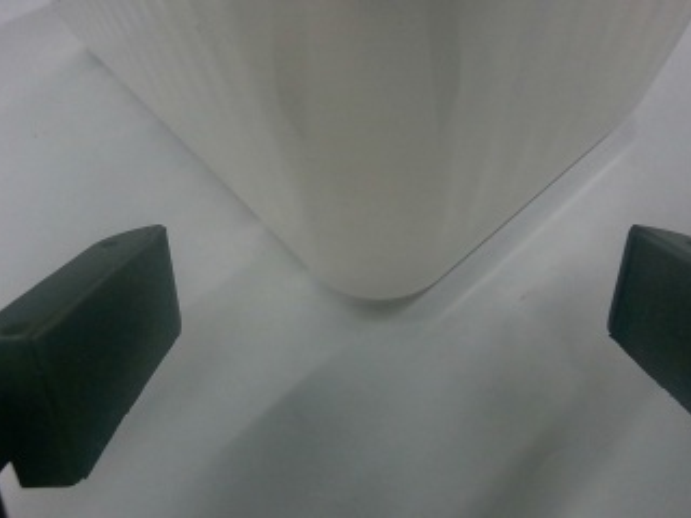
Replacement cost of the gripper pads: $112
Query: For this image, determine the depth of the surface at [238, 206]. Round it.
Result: 16cm
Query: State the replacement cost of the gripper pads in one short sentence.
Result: The gripper pads cost $112 to replace.
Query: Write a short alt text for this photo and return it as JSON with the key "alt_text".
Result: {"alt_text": "Close-up of a pale object with a rounded corner on a white surface, with dark gripper fingers at the left and right edges."}
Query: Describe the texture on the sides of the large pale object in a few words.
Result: Fine ribbed lines
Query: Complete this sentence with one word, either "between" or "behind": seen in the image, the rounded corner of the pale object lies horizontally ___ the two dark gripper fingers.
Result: between
